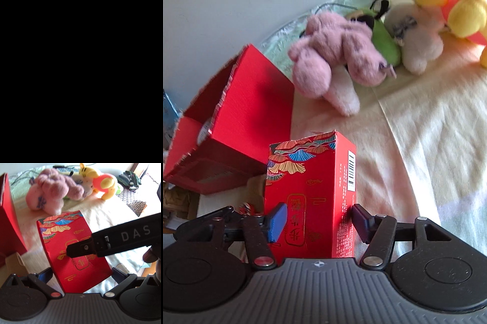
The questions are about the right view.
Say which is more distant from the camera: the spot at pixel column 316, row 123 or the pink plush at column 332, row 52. the spot at pixel column 316, row 123
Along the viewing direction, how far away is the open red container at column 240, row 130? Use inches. 7.9 inches
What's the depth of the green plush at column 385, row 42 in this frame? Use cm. 17.4 centimetres
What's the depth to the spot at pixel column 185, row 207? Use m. 1.062 metres
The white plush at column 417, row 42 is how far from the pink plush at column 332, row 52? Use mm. 109 millimetres
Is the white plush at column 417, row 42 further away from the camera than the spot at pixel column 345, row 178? yes
